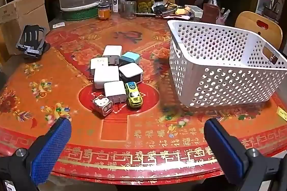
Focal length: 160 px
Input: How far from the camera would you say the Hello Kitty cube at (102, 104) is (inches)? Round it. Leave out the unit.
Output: 11
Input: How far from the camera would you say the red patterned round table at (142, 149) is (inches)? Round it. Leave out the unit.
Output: 10
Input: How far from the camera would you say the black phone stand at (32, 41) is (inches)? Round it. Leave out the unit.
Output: 18
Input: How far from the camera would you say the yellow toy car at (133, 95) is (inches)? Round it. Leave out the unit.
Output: 13
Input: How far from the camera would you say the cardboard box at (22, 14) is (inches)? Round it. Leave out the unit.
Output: 16
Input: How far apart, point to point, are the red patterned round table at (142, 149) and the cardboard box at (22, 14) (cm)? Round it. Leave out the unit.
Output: 57
